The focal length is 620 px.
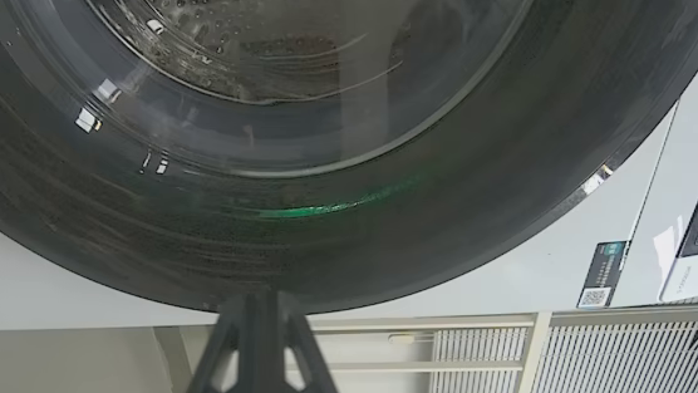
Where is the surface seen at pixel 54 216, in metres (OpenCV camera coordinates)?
(-0.182, 0.012, 0.355)

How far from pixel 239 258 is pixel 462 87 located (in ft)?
0.57

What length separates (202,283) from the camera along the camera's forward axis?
0.39m

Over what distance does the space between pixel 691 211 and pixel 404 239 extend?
0.21 metres

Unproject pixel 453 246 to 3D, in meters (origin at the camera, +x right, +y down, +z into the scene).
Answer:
(0.064, 0.032, 0.394)

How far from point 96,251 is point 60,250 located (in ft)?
0.07

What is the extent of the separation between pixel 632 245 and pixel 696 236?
49 millimetres

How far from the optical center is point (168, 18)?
1.191 ft

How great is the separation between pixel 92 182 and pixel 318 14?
0.560ft

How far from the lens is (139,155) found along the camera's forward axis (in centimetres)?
36.9

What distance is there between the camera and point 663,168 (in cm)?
42.8

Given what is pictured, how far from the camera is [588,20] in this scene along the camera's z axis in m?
0.34

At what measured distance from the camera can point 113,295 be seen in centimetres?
44.9

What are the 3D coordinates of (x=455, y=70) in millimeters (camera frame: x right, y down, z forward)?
(60, -73, 366)

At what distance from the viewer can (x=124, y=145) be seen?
14.44 inches

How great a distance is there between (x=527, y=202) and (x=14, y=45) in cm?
31.4

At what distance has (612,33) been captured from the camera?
33.5 cm

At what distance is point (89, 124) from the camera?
1.174ft
